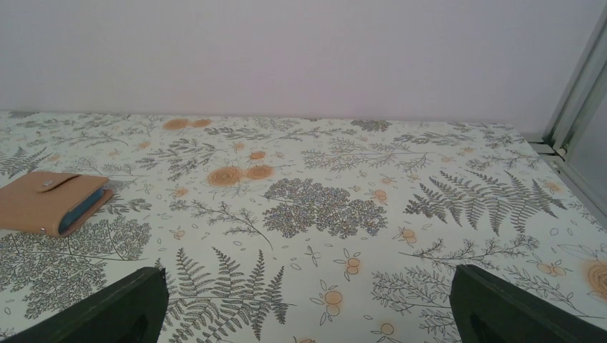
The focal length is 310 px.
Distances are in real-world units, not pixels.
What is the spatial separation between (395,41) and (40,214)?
17.36 inches

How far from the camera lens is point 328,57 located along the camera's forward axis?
42.6 centimetres

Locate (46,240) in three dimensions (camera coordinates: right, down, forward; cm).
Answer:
(-24.4, 6.3, 28.8)

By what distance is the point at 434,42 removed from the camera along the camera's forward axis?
0.395 meters

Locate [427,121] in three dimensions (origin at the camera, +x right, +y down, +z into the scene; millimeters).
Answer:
(181, -77, 451)

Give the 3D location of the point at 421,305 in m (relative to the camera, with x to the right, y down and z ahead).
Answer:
(0.085, 0.095, 0.221)

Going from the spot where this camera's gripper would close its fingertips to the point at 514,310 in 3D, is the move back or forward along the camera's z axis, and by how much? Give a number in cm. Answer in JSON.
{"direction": "back", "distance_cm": 2.8}

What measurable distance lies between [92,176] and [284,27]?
309mm

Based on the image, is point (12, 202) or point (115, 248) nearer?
point (115, 248)

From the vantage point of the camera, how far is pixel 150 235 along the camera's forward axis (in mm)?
288

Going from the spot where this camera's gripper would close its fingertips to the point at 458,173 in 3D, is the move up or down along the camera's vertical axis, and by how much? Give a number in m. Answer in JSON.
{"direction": "up", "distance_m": 0.035}

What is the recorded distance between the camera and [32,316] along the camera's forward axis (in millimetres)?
225

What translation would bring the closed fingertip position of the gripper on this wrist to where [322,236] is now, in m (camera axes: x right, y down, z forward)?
(0.014, 0.022, 0.184)

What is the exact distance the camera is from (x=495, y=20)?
1.218ft

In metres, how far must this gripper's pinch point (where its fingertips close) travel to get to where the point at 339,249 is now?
0.176

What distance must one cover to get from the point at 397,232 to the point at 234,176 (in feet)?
0.634

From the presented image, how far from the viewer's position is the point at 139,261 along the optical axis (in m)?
0.263

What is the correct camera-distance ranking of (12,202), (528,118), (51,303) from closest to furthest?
1. (51,303)
2. (12,202)
3. (528,118)

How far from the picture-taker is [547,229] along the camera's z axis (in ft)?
0.896

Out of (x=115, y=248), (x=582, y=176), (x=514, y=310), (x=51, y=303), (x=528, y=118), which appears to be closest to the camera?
(x=514, y=310)

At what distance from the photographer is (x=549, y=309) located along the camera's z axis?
0.063 meters

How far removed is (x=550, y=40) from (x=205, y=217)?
458 millimetres

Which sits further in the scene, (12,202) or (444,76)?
(444,76)

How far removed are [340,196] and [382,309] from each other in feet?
0.427

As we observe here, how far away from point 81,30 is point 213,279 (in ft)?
1.468

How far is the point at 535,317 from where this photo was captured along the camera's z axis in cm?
6.2
